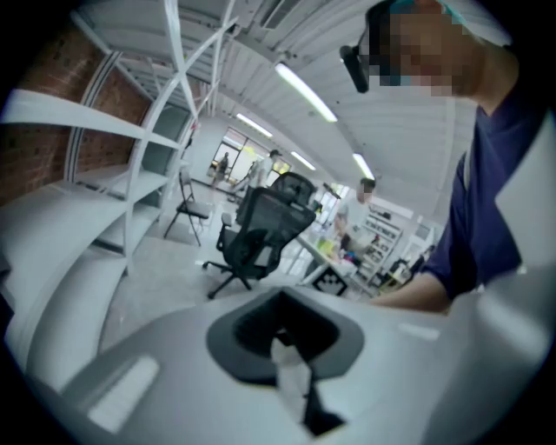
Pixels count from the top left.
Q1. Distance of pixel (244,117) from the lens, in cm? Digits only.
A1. 291

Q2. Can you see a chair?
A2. yes

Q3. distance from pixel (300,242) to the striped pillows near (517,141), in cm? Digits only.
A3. not in the image

